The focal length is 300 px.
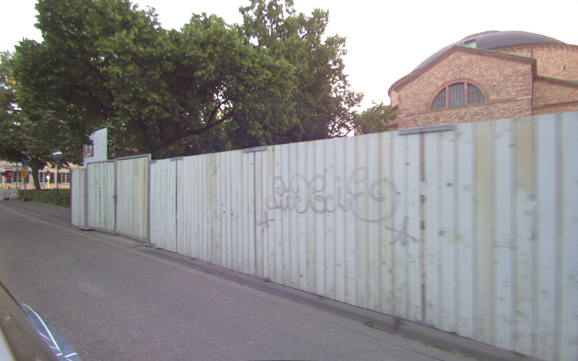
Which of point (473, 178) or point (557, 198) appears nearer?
point (557, 198)

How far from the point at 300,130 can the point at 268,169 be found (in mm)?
15401

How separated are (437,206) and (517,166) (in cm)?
73

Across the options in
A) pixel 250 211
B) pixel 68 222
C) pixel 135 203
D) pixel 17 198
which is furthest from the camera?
pixel 17 198

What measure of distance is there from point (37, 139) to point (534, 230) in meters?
31.6

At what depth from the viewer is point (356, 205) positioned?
11.7 ft

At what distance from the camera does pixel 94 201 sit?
31.9ft

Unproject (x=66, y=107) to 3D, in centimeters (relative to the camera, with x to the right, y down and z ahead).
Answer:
(-1133, -365, 1559)

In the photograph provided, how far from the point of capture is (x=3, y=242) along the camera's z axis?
27.4 feet

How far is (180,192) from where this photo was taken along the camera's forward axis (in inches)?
247

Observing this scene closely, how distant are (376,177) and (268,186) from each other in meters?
1.68

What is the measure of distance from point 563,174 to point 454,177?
0.78m

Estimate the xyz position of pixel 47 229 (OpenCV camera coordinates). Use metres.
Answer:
(-8.86, 1.82, 11.24)

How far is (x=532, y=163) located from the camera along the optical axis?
8.33 feet

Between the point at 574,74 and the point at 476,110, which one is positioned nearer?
the point at 574,74

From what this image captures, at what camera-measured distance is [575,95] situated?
125 feet

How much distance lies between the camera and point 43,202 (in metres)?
25.1

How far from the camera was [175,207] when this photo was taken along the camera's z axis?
6.42m

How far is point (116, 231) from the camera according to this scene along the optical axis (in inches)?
344

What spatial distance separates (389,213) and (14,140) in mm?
34171

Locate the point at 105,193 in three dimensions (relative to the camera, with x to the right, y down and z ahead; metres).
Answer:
(-5.48, 0.42, 9.17)

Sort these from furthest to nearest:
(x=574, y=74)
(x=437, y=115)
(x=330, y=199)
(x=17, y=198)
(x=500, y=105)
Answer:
(x=437, y=115)
(x=500, y=105)
(x=17, y=198)
(x=330, y=199)
(x=574, y=74)

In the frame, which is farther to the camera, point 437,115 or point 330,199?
point 437,115
